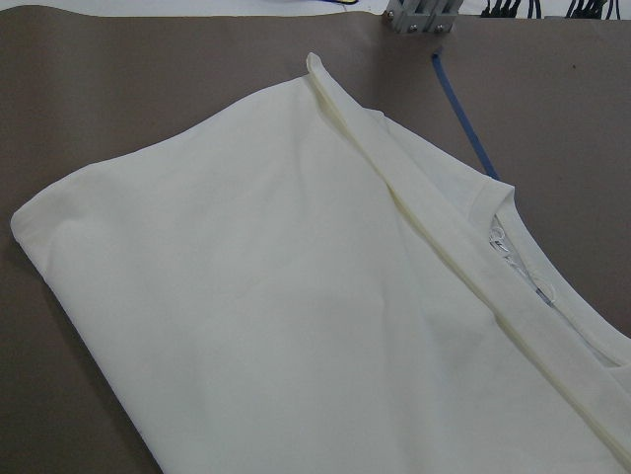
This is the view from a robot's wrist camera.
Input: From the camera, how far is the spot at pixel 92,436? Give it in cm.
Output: Roughly 24.7cm from the viewpoint.
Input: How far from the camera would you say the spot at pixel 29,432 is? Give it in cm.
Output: The camera is 24.1cm from the spot at pixel 29,432.
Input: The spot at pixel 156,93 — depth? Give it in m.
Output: It's 0.360m away.
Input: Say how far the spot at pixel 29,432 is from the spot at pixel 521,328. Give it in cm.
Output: I'd say 31.6cm.
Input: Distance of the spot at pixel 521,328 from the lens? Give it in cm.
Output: I'd estimate 33.2cm.
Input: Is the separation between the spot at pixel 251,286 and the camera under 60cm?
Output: Yes
